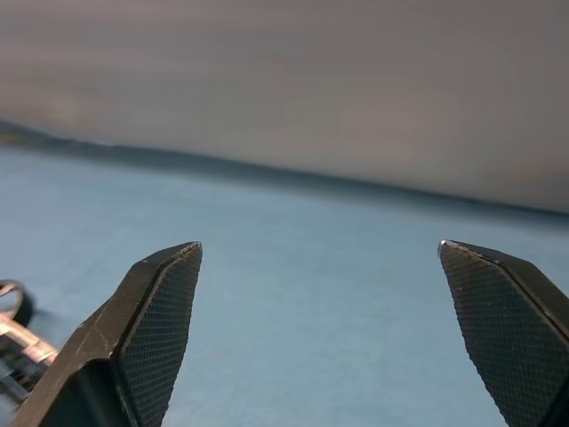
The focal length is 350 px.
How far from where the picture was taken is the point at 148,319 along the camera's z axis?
6.8cm

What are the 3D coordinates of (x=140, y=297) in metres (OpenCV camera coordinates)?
(-0.027, 0.017, 0.069)

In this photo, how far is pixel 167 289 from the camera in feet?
0.253

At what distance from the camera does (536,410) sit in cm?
6.6

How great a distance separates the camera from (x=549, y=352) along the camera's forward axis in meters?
0.063

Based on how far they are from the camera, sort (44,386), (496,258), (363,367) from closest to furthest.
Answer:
(44,386)
(496,258)
(363,367)

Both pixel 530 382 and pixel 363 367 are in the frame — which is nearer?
pixel 530 382

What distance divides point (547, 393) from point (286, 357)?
24.3cm

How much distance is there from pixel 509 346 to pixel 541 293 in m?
0.013

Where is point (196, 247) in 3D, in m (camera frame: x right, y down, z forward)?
(-0.023, 0.010, 0.098)

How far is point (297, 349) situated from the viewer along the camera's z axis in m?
0.295

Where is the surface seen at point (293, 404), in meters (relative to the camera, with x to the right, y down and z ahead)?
(0.010, 0.138, 0.253)

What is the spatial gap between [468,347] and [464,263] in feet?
0.070

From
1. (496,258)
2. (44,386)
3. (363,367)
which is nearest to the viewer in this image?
(44,386)

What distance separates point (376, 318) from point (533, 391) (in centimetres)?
26.8

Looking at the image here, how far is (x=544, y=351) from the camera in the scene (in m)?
0.064

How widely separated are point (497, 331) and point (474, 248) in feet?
0.070

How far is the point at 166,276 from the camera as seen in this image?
0.076 meters

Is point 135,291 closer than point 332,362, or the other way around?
point 135,291

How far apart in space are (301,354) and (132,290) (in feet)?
0.811

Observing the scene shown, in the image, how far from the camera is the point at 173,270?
8.0 cm

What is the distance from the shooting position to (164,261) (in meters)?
0.080

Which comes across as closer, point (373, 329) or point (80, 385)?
point (80, 385)
